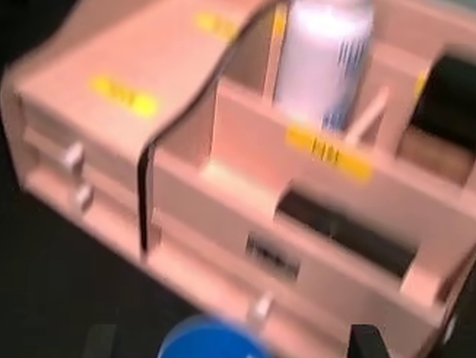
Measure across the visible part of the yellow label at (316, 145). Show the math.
Physical size: about 4.9 cm
Endpoints: (287, 130), (370, 173)
Apparent size = sqrt((370 - 287)^2 + (173 - 130)^2) = 93 px
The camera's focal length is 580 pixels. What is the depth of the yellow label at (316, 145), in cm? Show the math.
Distance from the camera = focal length * physical size / apparent size = 580 * 4.9 / 93 = 30.6 cm
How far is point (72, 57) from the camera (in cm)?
37.3
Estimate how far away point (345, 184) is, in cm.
30.7
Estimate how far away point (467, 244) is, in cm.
27.9
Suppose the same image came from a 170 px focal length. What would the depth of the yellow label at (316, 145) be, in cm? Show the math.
Distance from the camera = focal length * physical size / apparent size = 170 * 4.9 / 93 = 9.0 cm
